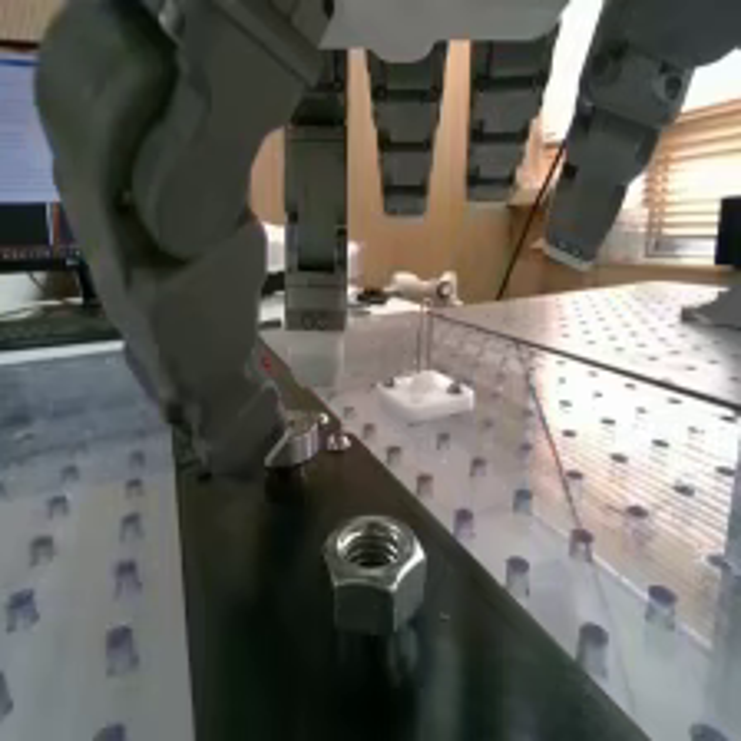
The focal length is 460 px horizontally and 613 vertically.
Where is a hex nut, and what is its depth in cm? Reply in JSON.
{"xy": [378, 583], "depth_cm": 8.1}
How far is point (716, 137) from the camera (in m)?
2.328
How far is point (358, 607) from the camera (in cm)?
8.1
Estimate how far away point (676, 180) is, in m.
2.527
